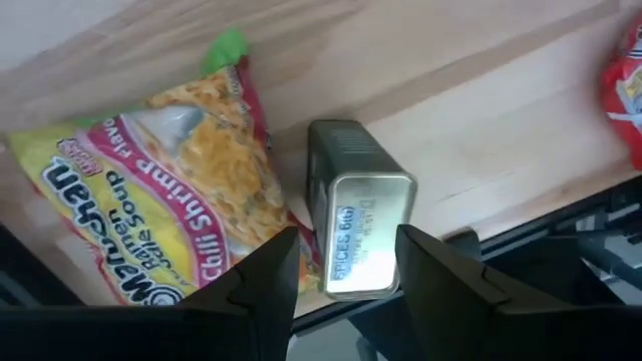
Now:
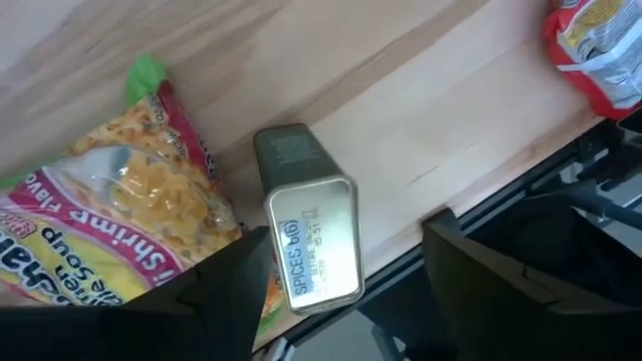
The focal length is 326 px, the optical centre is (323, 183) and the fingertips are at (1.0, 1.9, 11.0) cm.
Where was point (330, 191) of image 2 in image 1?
[391, 186]
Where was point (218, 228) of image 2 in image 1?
[266, 203]
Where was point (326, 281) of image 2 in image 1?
[363, 272]
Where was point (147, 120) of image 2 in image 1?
[225, 89]
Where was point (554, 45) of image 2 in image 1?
[611, 92]
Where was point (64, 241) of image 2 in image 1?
[125, 186]
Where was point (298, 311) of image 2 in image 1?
[331, 295]
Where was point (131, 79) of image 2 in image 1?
[215, 49]
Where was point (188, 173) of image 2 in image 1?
[250, 146]
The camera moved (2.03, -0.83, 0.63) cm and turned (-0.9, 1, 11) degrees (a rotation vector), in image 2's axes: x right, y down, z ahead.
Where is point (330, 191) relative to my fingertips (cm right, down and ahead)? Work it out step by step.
In image 1: (391, 186)
Lens distortion: small
With the camera's turn undone = (391, 186) rotated by (0.9, -1, -11) degrees = (384, 168)
Disparity in x = 384 - 330 = 54 px
Pixels from centre = 384 - 323 = 61 px
Depth = (focal length * move right - pixels from centre * move ahead) / disparity = (326 * 2.03 - 61 * 0.63) / 54 = (661.78 - 38.43) / 54 = 623.35 / 54 = 11.5 cm
Right of the camera = (x - centre x) * depth / focal length = (330 - 323) * 11.5 / 326 = 0.2 cm
Down from the camera = (y - centre y) * depth / focal length = (191 - 183) * 11.5 / 326 = 0.3 cm
From the fingertips = (right, down, depth) - fingertips = (0.2, 0.3, 11.5) - (1.0, 1.9, 11.0) = (-0.8, -1.6, 0.5) cm
If I closed now, would that point be between the fingertips? maybe
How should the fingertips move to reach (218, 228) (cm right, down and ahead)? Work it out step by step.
In image 1: (266, 203)
Lens distortion: small
With the camera's turn undone = (266, 203) rotated by (0.9, -1, -11) degrees = (265, 209)
Disparity in x = 265 - 218 = 47 px
Pixels from centre = 265 - 323 = -58 px
Depth = (focal length * move right - pixels from centre * move ahead) / disparity = (326 * 2.03 - (-58) * 0.63) / 47 = (661.78 - (-36.54)) / 47 = 698.32 / 47 = 14.9 cm
Right of the camera = (x - centre x) * depth / focal length = (218 - 323) * 14.9 / 326 = -4.8 cm
Down from the camera = (y - centre y) * depth / focal length = (228 - 183) * 14.9 / 326 = 2.1 cm
From the fingertips = (right, down, depth) - fingertips = (-4.8, 2.1, 14.9) - (1.0, 1.9, 11.0) = (-5.8, 0.2, 3.9) cm
If I closed now, would that point be between the fingertips? no
